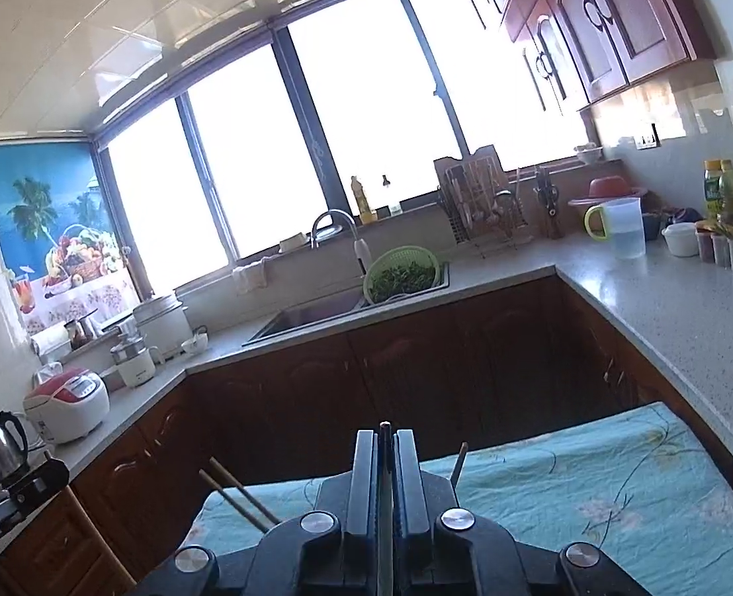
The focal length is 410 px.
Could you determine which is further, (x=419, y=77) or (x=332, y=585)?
(x=419, y=77)

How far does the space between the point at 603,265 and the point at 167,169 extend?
84.61 inches

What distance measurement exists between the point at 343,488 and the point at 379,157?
6.164 ft

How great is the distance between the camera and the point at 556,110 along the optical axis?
134.1cm

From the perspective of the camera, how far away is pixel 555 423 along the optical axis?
1269 millimetres

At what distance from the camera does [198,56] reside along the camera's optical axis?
5.845 ft

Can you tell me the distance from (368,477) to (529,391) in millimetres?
1312

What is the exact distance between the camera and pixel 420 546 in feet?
0.223

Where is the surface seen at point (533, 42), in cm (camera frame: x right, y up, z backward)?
(61.6, 99.2, -123.4)

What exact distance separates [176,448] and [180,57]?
1917mm

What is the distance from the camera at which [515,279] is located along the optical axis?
1.172 metres

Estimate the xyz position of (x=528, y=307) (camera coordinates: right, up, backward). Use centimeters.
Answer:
(49.6, -2.2, -118.6)

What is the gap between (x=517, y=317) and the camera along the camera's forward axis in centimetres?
120.1

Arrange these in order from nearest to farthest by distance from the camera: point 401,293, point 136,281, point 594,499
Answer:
1. point 594,499
2. point 401,293
3. point 136,281

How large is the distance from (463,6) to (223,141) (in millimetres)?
1387

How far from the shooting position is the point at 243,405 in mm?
1463

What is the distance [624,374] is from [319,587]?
844mm

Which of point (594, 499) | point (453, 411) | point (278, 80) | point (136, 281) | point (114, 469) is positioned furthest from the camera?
point (136, 281)

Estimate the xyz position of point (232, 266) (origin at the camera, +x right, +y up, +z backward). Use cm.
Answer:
(-70.6, 17.2, -207.5)

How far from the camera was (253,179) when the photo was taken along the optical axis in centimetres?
198.0

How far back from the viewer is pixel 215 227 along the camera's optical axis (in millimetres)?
2059

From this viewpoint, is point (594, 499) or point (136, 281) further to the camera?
point (136, 281)

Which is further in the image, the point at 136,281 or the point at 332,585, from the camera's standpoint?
the point at 136,281
